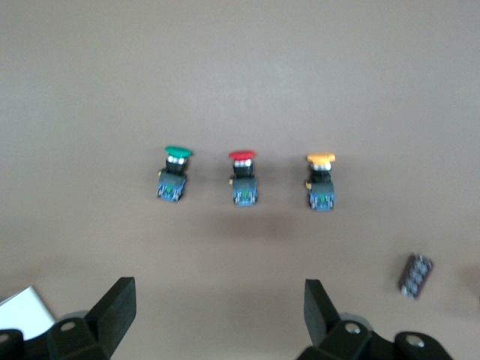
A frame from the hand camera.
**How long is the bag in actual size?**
This photo doesn't show any bag.

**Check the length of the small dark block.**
about 0.067 m

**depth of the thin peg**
I can't spot any thin peg.

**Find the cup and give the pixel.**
I don't see the cup anywhere in the frame.

